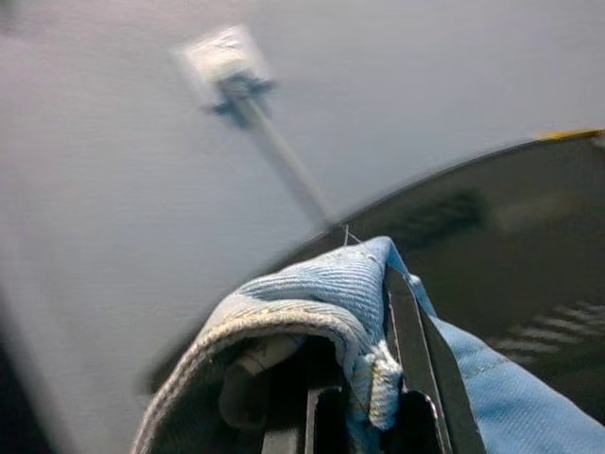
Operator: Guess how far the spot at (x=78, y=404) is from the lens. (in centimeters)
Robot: Approx. 40.0 cm.
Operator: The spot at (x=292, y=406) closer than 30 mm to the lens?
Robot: No.
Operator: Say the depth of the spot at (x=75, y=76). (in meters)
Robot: Approx. 0.457 m.
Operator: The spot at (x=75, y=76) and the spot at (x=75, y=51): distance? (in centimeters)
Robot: Approx. 3.2 cm.
